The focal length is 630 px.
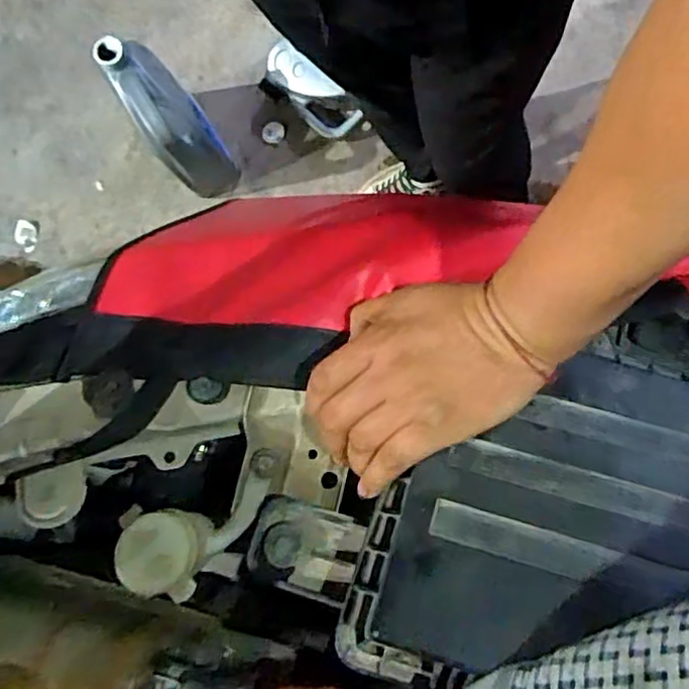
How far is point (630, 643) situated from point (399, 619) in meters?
0.109

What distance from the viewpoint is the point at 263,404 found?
40.3 centimetres

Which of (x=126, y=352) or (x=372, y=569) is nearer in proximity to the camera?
(x=372, y=569)

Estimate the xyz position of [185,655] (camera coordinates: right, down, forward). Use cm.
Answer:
(-8.2, 16.5, 37.6)

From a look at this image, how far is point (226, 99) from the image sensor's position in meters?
1.326

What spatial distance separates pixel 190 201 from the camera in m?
1.334

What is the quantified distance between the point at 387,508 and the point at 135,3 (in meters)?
1.395

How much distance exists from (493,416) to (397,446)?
0.054 m

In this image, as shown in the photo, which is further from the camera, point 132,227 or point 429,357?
point 132,227

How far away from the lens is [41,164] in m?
1.388

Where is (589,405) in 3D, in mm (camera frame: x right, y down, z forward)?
(145, 35, 356)

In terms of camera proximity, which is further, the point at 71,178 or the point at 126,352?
the point at 71,178

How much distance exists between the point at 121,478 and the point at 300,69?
0.929 meters

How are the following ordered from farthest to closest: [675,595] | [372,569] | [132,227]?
1. [132,227]
2. [372,569]
3. [675,595]

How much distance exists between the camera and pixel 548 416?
1.160 ft

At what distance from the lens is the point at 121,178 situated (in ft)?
4.488

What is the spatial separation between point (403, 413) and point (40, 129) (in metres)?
1.332

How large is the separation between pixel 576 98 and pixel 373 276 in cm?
100.6

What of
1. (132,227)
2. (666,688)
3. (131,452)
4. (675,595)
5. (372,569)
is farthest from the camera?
(132,227)

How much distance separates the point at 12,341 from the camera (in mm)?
433

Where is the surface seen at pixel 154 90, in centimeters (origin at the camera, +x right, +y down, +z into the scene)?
(-31.9, -44.2, 109.9)

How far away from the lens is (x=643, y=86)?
0.634 ft

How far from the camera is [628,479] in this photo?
336mm
